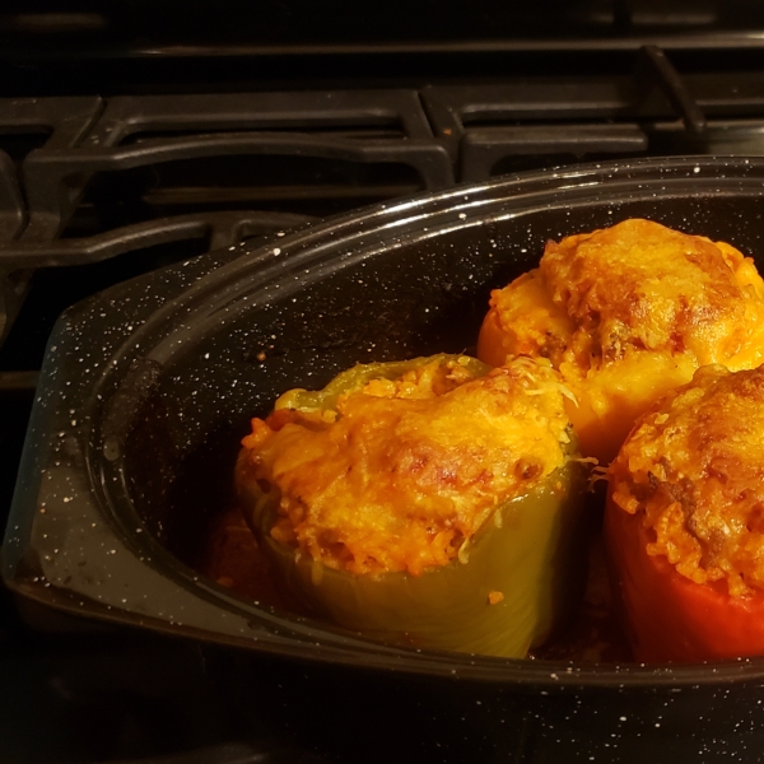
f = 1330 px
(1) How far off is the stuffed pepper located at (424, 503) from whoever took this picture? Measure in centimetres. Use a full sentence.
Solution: The camera sees the stuffed pepper located at (424, 503) at a depth of 33.5 centimetres.
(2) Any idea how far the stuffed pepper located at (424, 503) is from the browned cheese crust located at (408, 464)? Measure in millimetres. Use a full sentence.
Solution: The estimated distance from the browned cheese crust located at (408, 464) to the stuffed pepper located at (424, 503) is 11 millimetres.
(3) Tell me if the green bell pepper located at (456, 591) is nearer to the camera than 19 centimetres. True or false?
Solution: false
